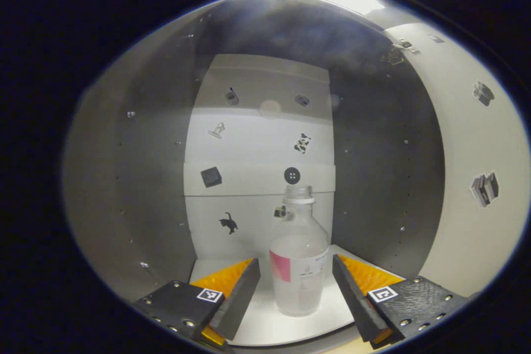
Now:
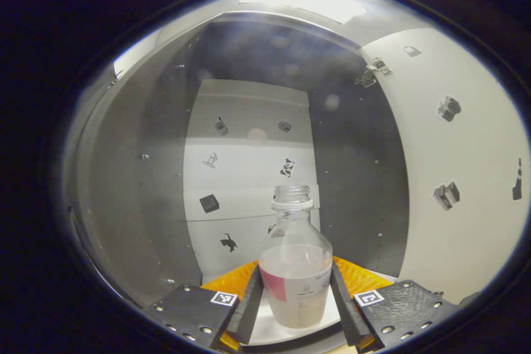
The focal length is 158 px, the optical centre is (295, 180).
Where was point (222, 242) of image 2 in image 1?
[222, 222]
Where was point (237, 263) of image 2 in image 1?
[237, 248]
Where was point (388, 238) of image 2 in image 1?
[410, 233]
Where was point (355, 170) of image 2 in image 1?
[380, 150]
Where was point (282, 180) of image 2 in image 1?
[295, 156]
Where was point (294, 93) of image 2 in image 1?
[314, 70]
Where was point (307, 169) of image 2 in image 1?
[325, 148]
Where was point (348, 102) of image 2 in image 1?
[373, 80]
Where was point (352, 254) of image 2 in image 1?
[365, 250]
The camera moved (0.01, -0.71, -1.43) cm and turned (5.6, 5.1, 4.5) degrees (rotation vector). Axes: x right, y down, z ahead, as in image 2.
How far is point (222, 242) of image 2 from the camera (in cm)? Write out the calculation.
In image 1: (222, 222)
Lens distortion: too large to triangulate
Depth: about 10.0 cm
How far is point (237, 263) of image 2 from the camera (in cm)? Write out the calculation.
In image 1: (237, 248)
Lens distortion: too large to triangulate
Depth: about 10.2 cm
